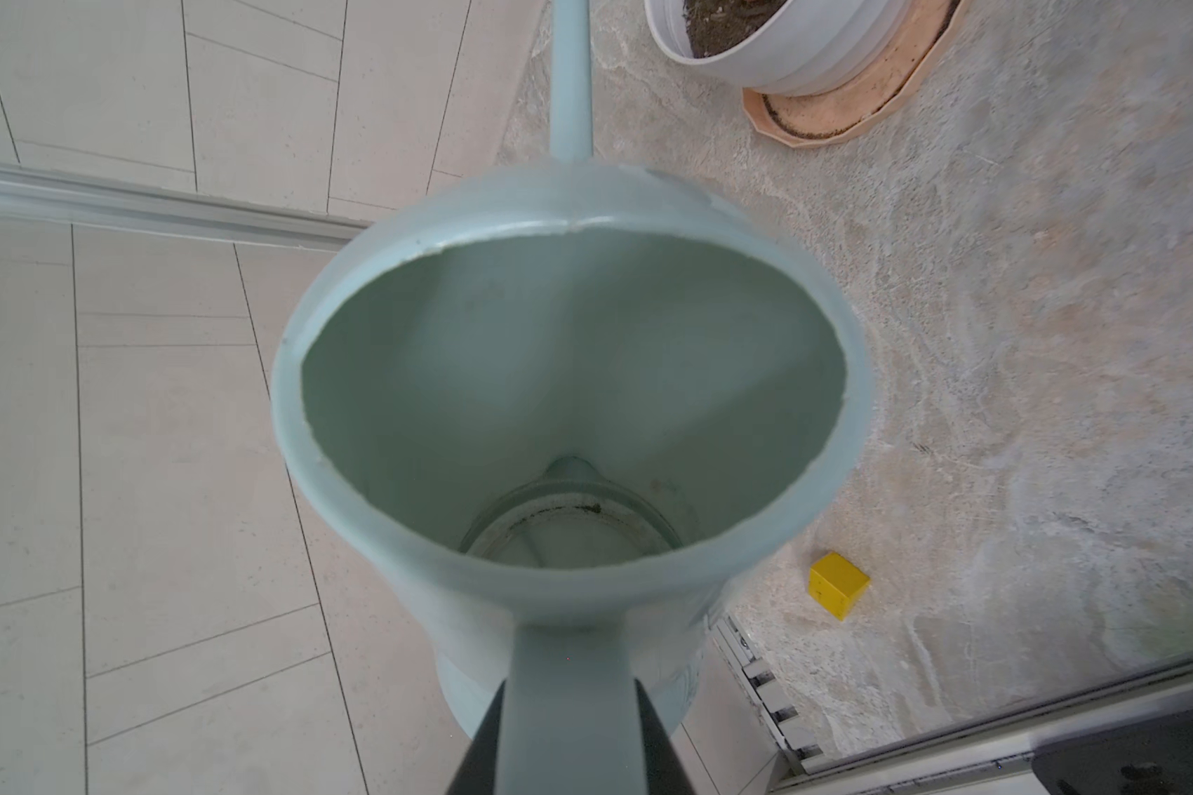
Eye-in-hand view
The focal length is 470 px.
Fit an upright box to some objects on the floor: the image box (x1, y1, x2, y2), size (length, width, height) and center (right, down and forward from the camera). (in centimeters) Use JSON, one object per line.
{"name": "yellow cube", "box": [808, 552, 870, 621], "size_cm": [3.2, 3.0, 2.8], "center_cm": [17.1, 12.6, 33.4]}

